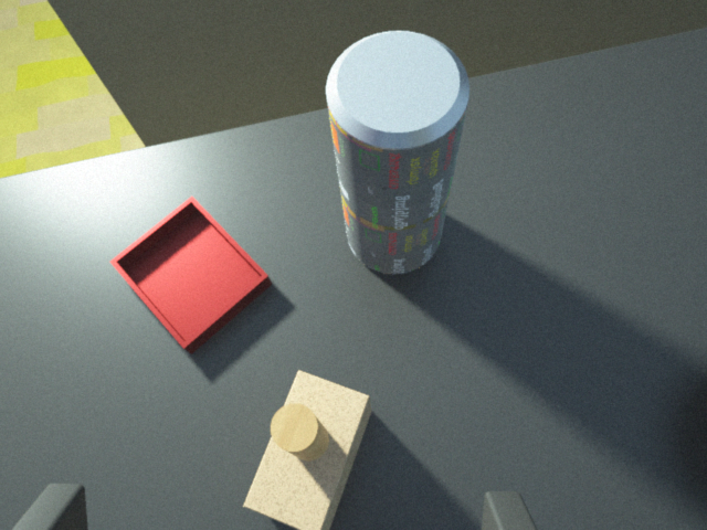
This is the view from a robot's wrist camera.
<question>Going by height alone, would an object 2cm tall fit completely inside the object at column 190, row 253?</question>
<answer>No</answer>
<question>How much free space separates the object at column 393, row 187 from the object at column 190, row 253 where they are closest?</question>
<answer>5cm</answer>
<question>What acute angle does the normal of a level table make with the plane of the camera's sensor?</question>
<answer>68°</answer>
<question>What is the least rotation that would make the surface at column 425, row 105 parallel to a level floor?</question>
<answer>0°</answer>
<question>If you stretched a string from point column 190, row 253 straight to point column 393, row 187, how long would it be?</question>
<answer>15cm</answer>
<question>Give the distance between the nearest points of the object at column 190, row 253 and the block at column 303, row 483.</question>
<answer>6cm</answer>
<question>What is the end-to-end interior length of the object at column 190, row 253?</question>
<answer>6cm</answer>
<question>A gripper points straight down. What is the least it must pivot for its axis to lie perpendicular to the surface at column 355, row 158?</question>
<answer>90°</answer>
